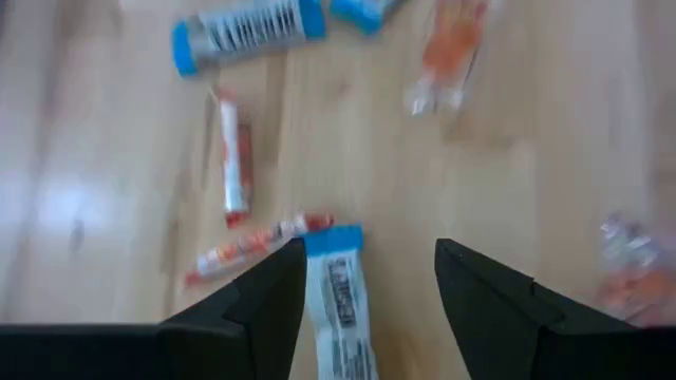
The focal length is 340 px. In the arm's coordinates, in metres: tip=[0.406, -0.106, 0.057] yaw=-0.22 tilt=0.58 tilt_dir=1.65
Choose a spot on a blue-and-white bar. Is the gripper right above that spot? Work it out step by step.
Blue-and-white bar: pixel (340, 301)
Spot straight below the gripper: (385, 256)
Gap right in the picture ≈ -0.020 m
Gap up in the picture ≈ -0.021 m
Picture right, in the arm's axes = (cos(yaw), sin(yaw)) = (cos(-0.22), sin(-0.22)) = (0.976, -0.218)
Picture up, in the arm's axes = (-sin(yaw), cos(yaw)) = (0.218, 0.976)
Move = gap right × picture right + gap up × picture up = -0.020 × (0.976, -0.218) + (-0.021) × (0.218, 0.976) = (-0.024, -0.016) m
Goal = tip + move = (0.406, -0.106) + (-0.024, -0.016) = (0.382, -0.122) m
Length of the move = √((-0.024)² + (-0.016)²) = 0.029 m
Lined up (within 0.02 m)? 0.029 ≥ 0.02, so no
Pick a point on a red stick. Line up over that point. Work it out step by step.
Red stick: pixel (254, 245)
Spot straight below the gripper: (385, 256)
Gap right in the picture ≈ -0.066 m
Gap up in the picture ≈ 0.006 m
Picture right, in the arm's axes = (cos(yaw), sin(yaw)) = (cos(-0.22), sin(-0.22)) = (0.976, -0.218)
Picture up, in the arm's axes = (-sin(yaw), cos(yaw)) = (0.218, 0.976)
Move = gap right × picture right + gap up × picture up = -0.066 × (0.976, -0.218) + 0.006 × (0.218, 0.976) = (-0.063, 0.020) m
Goal = tip + move = (0.406, -0.106) + (-0.063, 0.020) = (0.343, -0.086) m
Length of the move = √((-0.063)² + 0.020²) = 0.066 m
Lined up before the move (within 0.02 m)? 0.066 ≥ 0.02, so no
